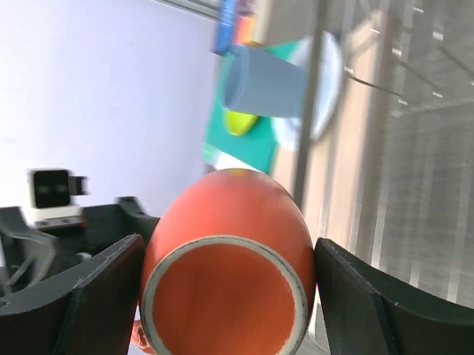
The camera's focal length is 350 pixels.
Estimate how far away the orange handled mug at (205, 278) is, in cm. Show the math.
True size ≈ 5.8 cm
Endpoints: (141, 278), (314, 278)
Size in the image = 314 − 141 = 173 px
Depth = focal length × true size ÷ size in the image = 350 × 5.8 ÷ 173 = 11.7 cm
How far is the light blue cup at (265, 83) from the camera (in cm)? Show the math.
True size ≈ 6.9 cm
Endpoints: (259, 115), (271, 54)
Size in the image = √((271 − 259)² + (115 − 54)²) = 62 px
Depth = focal length × true size ÷ size in the image = 350 × 6.9 ÷ 62 = 39.0 cm
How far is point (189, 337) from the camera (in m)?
0.113
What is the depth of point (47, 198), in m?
0.356
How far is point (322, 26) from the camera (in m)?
0.282
